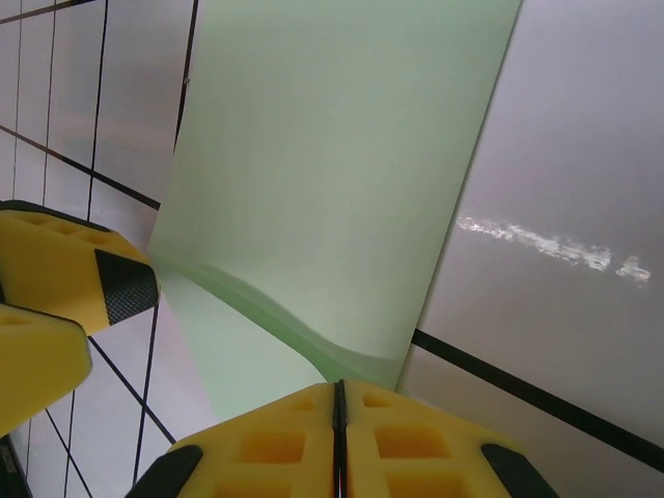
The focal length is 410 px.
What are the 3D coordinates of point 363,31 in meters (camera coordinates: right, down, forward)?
(0.009, -0.060, 0.110)

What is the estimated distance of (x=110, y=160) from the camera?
0.747 ft

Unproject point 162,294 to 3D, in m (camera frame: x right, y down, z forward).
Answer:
(-0.078, 0.019, 0.189)

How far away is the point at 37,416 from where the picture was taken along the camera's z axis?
344 millimetres

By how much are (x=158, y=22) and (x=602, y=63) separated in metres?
0.186

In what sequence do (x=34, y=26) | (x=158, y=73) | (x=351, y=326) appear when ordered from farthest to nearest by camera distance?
(x=34, y=26) → (x=158, y=73) → (x=351, y=326)

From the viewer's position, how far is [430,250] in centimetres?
9.8

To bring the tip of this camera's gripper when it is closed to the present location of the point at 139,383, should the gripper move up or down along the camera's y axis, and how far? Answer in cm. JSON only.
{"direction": "down", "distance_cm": 3.2}

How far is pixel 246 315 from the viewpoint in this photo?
14.7 cm

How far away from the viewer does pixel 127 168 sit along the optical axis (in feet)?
0.696

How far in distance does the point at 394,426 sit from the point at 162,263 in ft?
0.494

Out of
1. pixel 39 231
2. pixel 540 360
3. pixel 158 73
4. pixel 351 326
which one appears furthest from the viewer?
pixel 158 73

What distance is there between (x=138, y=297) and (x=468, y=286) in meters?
0.115

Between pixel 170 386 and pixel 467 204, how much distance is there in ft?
0.519

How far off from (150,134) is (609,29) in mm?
182

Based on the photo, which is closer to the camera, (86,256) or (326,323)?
(326,323)

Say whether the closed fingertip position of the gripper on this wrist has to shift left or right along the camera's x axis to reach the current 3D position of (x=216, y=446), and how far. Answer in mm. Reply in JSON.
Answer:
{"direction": "left", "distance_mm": 20}

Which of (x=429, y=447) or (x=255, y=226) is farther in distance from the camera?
(x=255, y=226)

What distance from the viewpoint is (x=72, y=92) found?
0.882 feet

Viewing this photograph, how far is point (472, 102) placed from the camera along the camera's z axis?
90mm

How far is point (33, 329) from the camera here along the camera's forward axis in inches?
3.70

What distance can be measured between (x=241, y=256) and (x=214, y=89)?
0.066 m

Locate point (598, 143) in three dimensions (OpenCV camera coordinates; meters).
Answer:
(0.049, -0.020, 0.075)

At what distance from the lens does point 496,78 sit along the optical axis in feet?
0.285

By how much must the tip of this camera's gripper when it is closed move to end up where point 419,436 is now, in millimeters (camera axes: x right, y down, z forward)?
(13, -3, -23)

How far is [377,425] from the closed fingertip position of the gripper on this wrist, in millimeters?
25

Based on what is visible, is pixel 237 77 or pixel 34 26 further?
pixel 34 26
